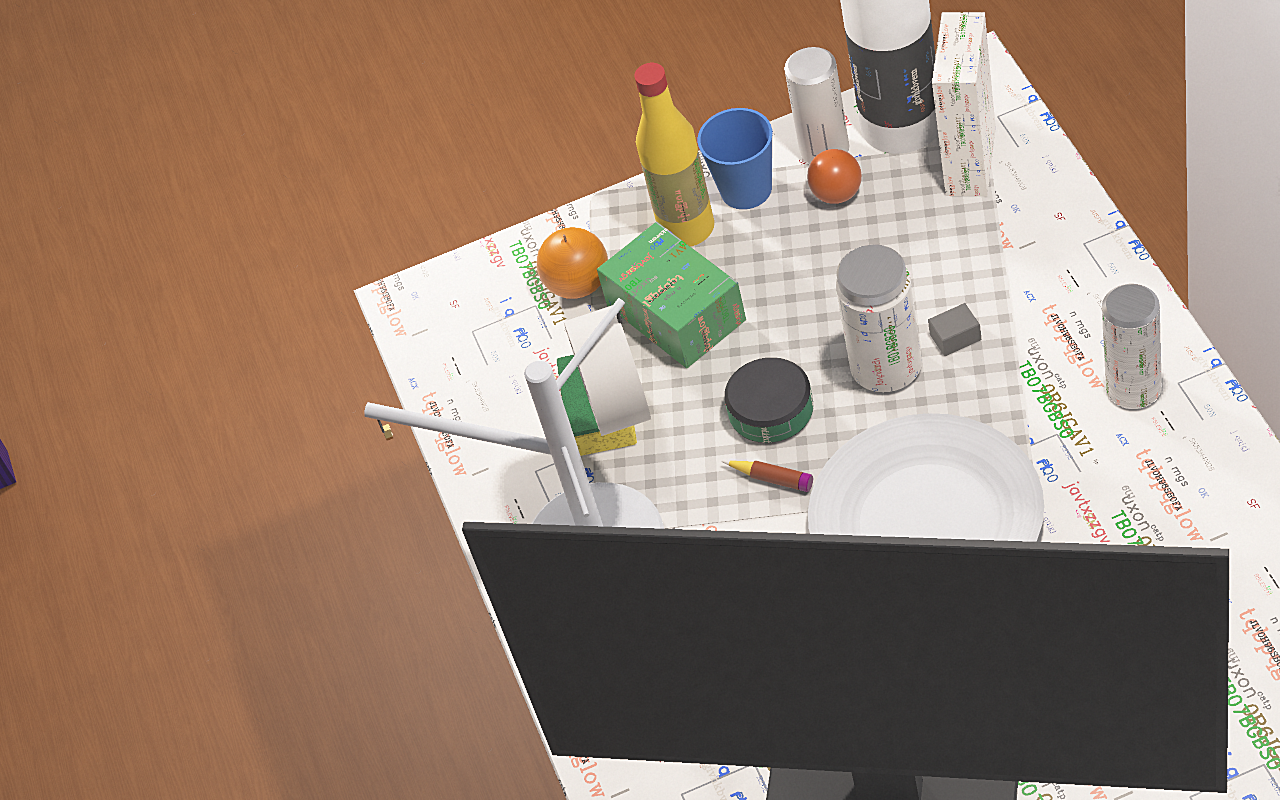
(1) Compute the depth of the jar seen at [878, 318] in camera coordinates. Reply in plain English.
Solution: The z-distance from the camera to the jar seen at [878, 318] is 2.50 m.
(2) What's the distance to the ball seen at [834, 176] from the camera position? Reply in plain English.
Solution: The distance from the camera to the ball seen at [834, 176] comes out to 2.71 m.
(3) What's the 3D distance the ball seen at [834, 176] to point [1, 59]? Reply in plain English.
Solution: Going straight from the ball seen at [834, 176] to point [1, 59] covers 1.86 m.
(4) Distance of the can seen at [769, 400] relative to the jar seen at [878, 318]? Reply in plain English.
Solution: As the crow flies, the jar seen at [878, 318] to the can seen at [769, 400] is 0.15 m.
